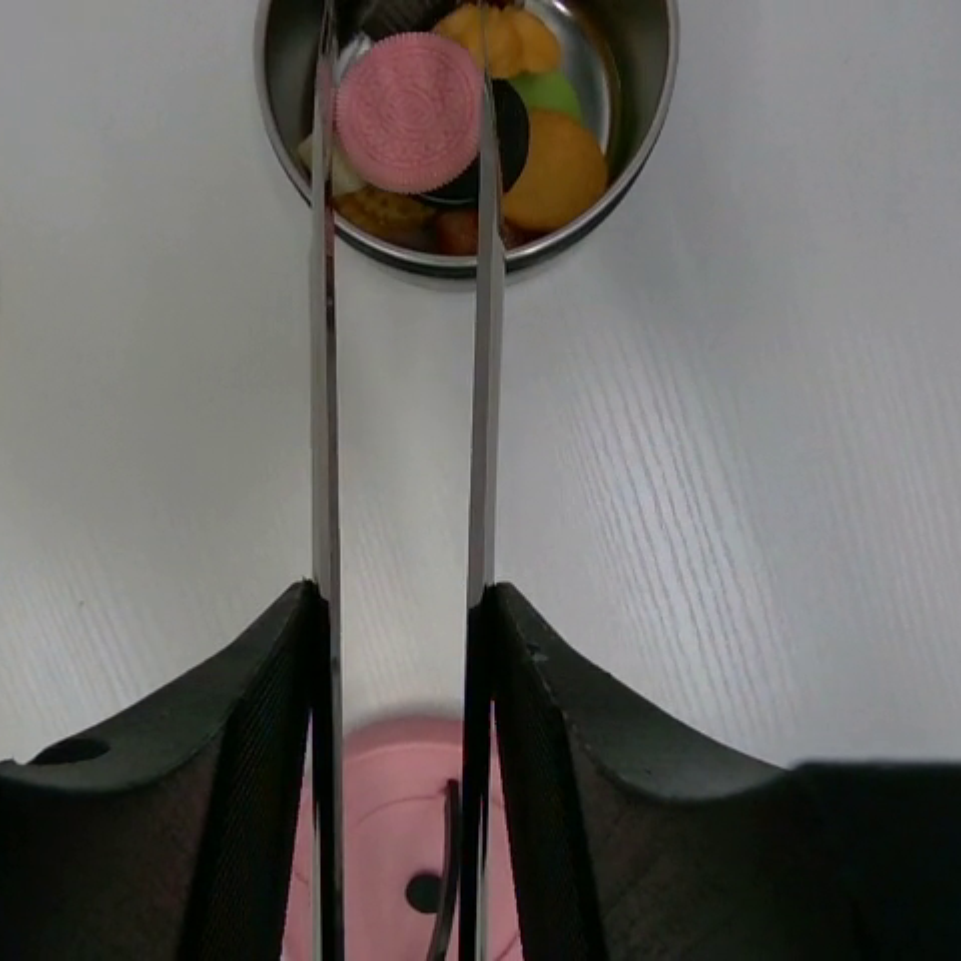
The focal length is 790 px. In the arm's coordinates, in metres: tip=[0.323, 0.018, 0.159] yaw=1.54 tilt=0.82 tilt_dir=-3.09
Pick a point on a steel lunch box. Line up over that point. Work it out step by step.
Steel lunch box: pixel (645, 121)
Spot straight below the gripper: (439, 521)
Error right in the picture ≈ 0.060 m
Error up in the picture ≈ 0.121 m
Picture right, in the arm's axes = (cos(yaw), sin(yaw)) = (cos(1.54), sin(1.54)) = (0.031, 1.000)
Picture up, in the arm's axes = (-sin(yaw), cos(yaw)) = (-1.000, 0.031)
Move = error right × picture right + error up × picture up = 0.060 × (0.031, 1.000) + 0.121 × (-1.000, 0.031) = (-0.119, 0.064) m
New position = tip + move = (0.323, 0.018) + (-0.119, 0.064) = (0.204, 0.082) m
Distance to move = √((-0.119)² + 0.064²) = 0.135 m
Lined up before the move (within 0.02 m)? 0.135 ≥ 0.02, so no
